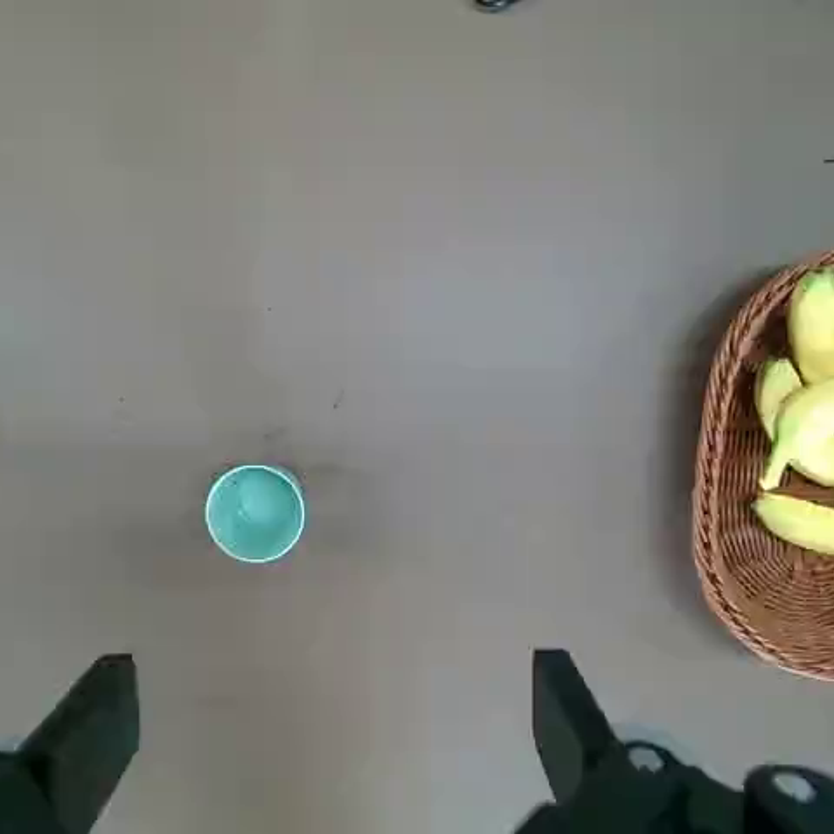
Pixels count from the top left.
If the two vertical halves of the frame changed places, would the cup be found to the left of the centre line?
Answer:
No.
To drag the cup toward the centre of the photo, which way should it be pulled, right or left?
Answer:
Right.
